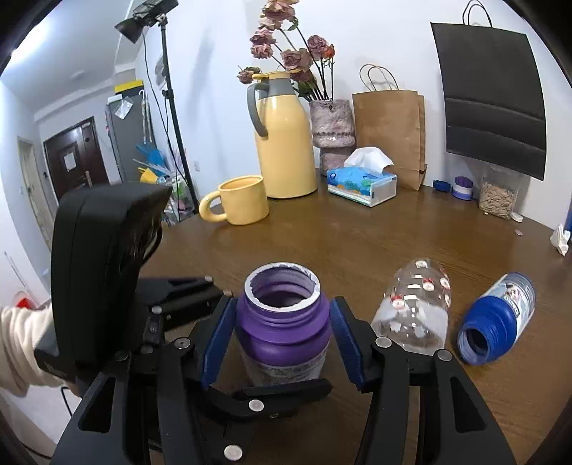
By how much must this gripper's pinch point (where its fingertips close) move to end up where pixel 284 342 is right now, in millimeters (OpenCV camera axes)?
(-1, 14, -27)

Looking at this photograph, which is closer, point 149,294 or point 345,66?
point 149,294

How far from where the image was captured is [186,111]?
1.28 metres

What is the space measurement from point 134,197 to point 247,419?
0.10 meters

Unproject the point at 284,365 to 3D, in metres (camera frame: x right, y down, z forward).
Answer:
(0.001, 0.067, 0.106)

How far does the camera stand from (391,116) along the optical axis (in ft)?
1.48

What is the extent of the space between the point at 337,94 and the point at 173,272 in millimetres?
674

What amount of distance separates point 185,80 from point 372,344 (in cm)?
171.4

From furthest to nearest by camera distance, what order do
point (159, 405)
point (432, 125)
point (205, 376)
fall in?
point (432, 125), point (205, 376), point (159, 405)

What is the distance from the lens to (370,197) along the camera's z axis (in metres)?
0.41

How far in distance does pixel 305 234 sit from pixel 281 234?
0.136 ft

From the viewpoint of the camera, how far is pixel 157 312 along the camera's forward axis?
0.380 feet

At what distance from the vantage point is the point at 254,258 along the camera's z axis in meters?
0.33

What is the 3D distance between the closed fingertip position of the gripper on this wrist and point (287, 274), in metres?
0.02

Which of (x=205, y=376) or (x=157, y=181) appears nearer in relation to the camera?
(x=205, y=376)

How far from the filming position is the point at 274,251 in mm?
333

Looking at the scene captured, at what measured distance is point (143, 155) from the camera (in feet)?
6.67

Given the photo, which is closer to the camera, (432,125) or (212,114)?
(432,125)

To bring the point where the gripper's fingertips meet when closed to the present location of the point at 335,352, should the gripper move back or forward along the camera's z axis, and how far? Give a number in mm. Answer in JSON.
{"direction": "forward", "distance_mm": 48}

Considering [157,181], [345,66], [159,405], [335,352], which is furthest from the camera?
[157,181]

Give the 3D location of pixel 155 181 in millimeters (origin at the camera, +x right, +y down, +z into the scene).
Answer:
(-1302, -613, 1913)

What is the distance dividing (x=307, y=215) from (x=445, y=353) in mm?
382

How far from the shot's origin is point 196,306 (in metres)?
0.14

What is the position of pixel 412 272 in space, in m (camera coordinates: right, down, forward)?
(0.106, 0.025, 0.156)

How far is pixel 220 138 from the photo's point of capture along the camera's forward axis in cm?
114.6

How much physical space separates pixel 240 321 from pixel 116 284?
6.9 centimetres

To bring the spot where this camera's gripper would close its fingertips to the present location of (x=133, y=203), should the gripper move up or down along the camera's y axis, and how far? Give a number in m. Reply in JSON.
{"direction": "up", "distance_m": 0.050}
